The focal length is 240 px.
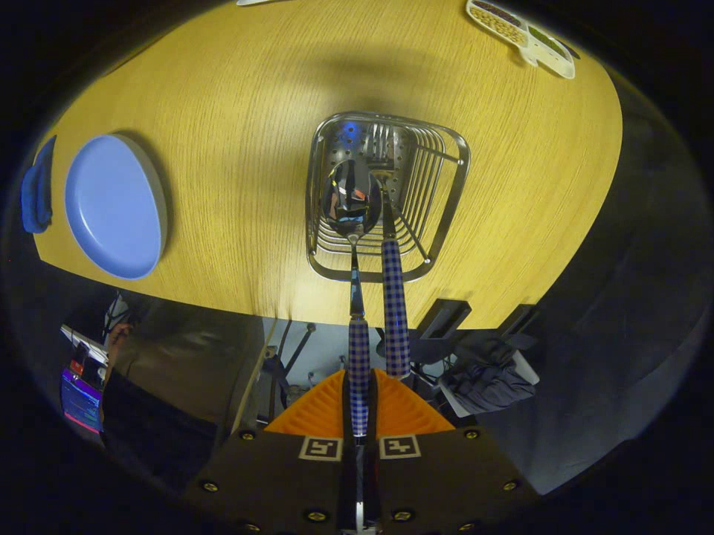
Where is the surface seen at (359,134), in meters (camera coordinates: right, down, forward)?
(0.001, -0.125, 0.173)

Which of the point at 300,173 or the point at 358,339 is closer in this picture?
the point at 358,339

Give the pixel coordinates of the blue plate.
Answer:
(114, 206)

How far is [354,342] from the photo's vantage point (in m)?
0.128

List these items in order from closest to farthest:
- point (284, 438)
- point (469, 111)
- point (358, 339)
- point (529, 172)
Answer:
point (284, 438), point (358, 339), point (469, 111), point (529, 172)

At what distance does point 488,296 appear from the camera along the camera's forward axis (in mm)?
332

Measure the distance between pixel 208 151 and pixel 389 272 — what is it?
0.205 metres

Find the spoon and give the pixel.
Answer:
(351,199)

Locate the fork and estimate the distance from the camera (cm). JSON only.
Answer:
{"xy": [393, 297], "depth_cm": 14.0}

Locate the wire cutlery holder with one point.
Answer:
(445, 215)

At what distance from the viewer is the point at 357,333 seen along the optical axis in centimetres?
13.0

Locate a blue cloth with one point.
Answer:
(36,189)

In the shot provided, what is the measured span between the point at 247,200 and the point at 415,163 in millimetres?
160

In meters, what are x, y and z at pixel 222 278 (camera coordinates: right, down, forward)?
(-0.166, 0.014, 0.268)

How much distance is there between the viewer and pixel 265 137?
0.567 ft

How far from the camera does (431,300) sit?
0.328 meters

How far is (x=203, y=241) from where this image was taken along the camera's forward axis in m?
0.232

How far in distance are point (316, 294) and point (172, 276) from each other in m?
0.201

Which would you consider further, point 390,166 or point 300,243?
point 300,243

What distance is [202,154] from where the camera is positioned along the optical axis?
171 mm

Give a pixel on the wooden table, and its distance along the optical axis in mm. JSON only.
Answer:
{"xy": [237, 111], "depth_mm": 151}

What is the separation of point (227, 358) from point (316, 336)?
98.4 centimetres

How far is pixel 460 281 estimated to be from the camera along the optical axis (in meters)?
0.307
